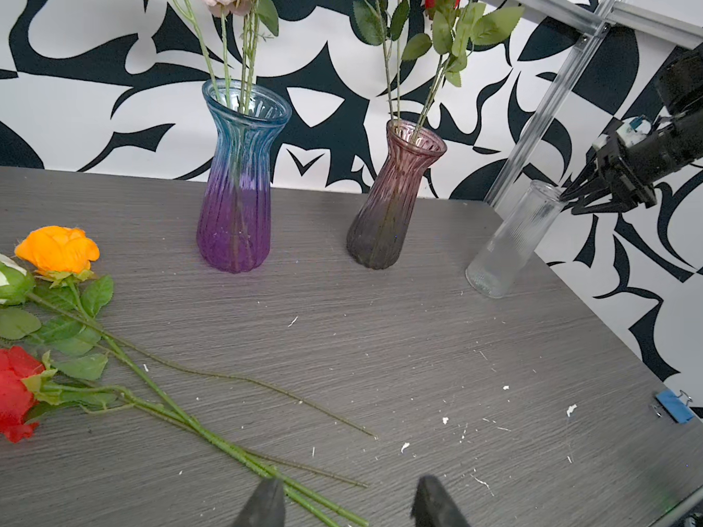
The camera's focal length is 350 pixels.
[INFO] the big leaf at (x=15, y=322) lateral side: left
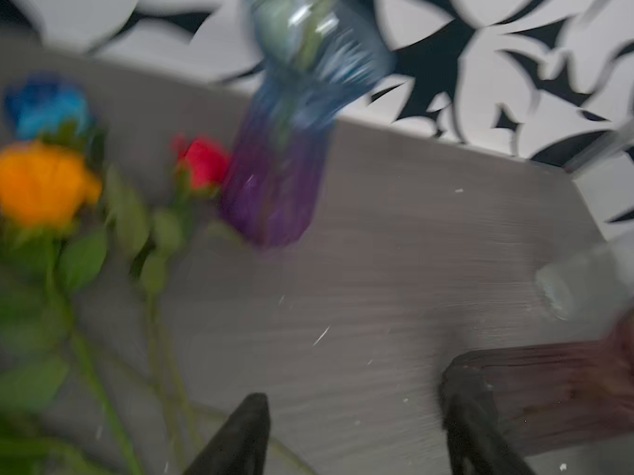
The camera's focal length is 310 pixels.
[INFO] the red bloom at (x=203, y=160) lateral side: left
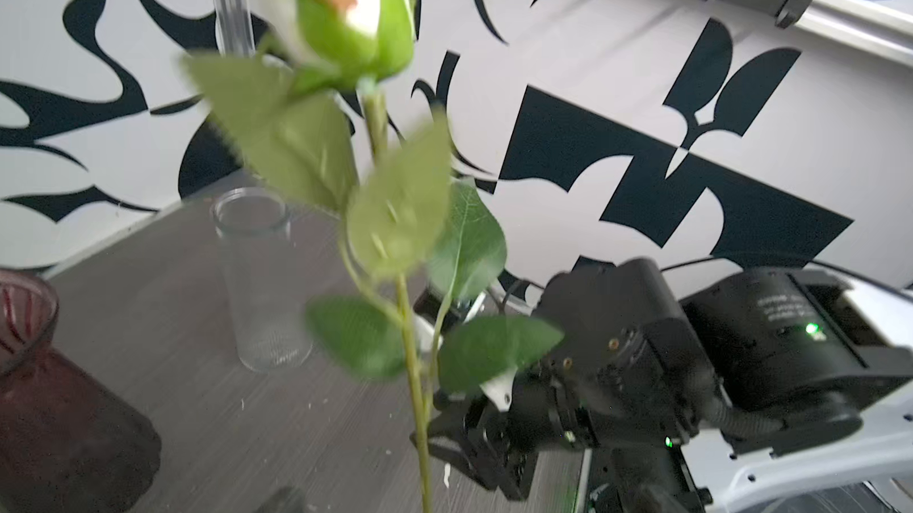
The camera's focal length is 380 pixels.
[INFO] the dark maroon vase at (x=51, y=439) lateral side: left
